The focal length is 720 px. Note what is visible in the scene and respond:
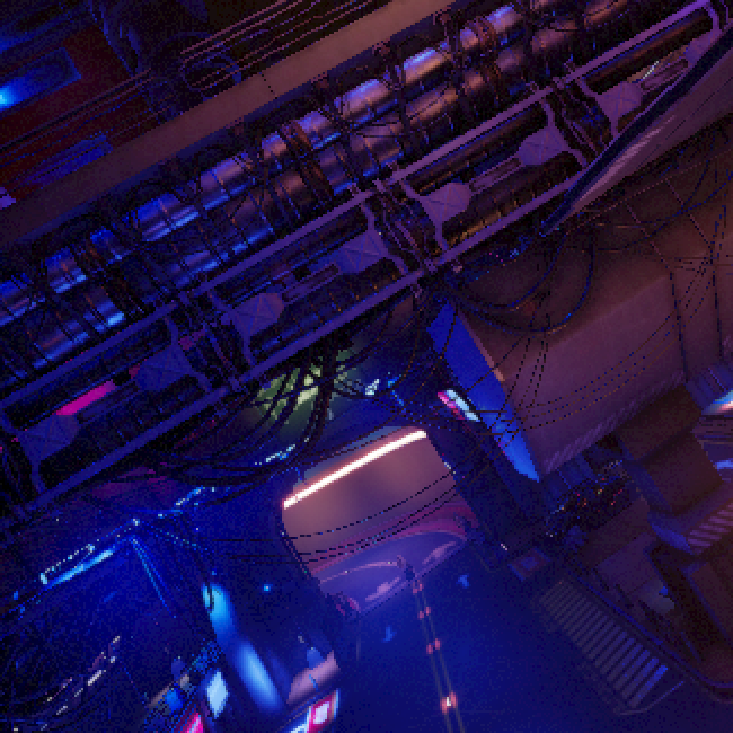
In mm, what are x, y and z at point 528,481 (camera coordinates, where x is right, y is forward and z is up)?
(11030, 48463, -7457)

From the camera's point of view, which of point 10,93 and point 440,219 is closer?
point 440,219

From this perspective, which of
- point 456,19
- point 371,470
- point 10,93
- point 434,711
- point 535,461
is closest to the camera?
point 456,19

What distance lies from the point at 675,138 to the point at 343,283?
11310mm

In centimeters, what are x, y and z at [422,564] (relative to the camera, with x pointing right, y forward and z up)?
(465, 5756, -1503)

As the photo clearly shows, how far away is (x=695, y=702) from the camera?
2155cm

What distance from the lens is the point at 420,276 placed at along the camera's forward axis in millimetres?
16162

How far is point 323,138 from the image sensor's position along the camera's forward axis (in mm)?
15672

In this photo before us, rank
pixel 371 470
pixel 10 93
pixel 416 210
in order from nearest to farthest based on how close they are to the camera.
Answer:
pixel 416 210 → pixel 10 93 → pixel 371 470

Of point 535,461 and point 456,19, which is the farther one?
point 535,461

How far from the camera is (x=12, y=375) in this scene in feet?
54.7

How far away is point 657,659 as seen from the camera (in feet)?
81.6

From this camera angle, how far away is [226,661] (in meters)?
46.3

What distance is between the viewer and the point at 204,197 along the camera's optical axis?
611 inches

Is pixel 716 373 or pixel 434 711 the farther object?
pixel 716 373

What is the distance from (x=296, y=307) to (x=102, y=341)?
4394mm

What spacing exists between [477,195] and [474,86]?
8.92 feet

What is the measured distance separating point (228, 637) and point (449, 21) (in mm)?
38607

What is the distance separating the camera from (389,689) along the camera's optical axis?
38.0m

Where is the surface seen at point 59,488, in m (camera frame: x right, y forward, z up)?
(-6.30, 15.98, -2.43)

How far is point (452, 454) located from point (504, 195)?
3613cm

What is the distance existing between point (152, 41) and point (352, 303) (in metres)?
41.0

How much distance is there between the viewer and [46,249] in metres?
15.1
